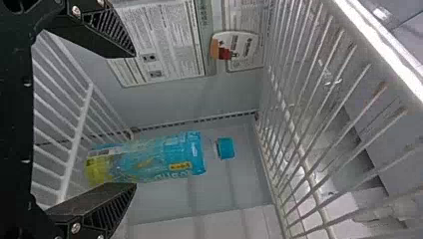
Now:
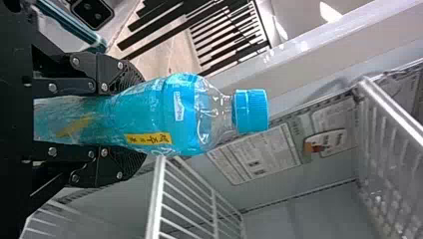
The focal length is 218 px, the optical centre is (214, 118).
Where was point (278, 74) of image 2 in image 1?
out of view
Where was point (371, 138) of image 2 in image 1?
[278, 40]
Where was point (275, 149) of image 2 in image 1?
[177, 42]
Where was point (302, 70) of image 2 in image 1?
out of view
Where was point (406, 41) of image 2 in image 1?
out of view
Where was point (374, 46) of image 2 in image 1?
out of view
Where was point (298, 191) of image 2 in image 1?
[198, 114]
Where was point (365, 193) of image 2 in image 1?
[260, 125]
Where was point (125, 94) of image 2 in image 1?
moved
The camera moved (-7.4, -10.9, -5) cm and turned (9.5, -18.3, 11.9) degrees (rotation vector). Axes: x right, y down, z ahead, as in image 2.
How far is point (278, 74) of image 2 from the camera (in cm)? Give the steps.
Same point in image 1: out of view, so can't triangulate
Depth: about 27.1 cm
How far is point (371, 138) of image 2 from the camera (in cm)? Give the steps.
Same point in image 1: (278, 40)
Lens distortion: small
Corrected for the turn = (278, 40) rotated by (-9.5, 18.3, -11.9) degrees = (341, 51)
Disparity in y = 51 - 138 = -87 px
Pixels from centre = 51 - 118 = -67 px
Depth = (focal length * move down - pixels from centre * move ahead) / disparity = (218 * (-10.9) - (-67) * (-5)) / (-87) = (-2376.2 - 335) / (-87) = -2711.2 / (-87) = 31.2 cm
